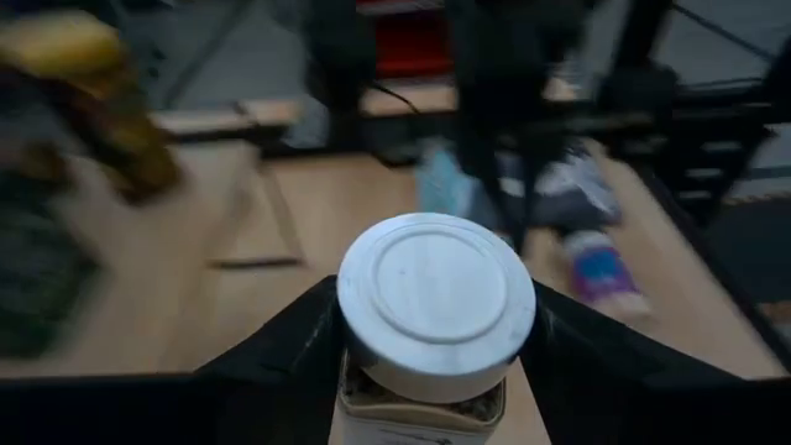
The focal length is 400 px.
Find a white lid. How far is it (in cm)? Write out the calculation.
Position in the image: (438, 294)
Edge pixels: (339, 278), (534, 310)
Size in pixels = sqrt((534 - 339)**2 + (310 - 278)**2) = 198 px
Physical size ~ 4.3 cm
Distance from the camera = focal length * physical size / size in pixels = 400 * 4.3 / 198 = 8.7 cm
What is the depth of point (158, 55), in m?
3.182
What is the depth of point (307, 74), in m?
0.518
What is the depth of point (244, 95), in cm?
254.0
